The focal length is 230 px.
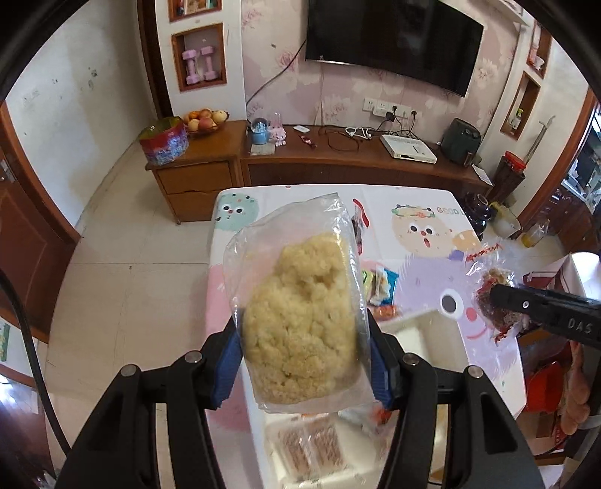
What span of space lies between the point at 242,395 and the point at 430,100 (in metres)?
1.78

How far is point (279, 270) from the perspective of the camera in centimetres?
9.8

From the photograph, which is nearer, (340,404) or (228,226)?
(340,404)

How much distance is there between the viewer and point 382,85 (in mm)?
1074

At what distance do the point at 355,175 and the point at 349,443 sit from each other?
123.7 centimetres

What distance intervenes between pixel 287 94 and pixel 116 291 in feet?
5.09

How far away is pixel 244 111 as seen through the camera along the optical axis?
113.1 centimetres

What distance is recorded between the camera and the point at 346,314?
9.1cm

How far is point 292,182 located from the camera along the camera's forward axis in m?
1.27

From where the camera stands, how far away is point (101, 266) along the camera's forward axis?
1119mm

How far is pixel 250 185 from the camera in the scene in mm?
1268

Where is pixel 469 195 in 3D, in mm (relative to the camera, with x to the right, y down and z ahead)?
(1121, -391, 1177)

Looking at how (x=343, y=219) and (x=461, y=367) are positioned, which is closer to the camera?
(x=343, y=219)

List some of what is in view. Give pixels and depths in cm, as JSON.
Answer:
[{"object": "wooden cabinet", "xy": [338, 162], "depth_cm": 114.1}, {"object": "white bin", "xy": [432, 331], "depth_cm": 33.3}]

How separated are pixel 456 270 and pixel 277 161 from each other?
0.99m

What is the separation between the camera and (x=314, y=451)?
0.22 m

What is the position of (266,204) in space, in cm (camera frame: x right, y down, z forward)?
(-7.3, -11.3, 51.1)

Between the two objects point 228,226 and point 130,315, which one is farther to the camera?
point 130,315
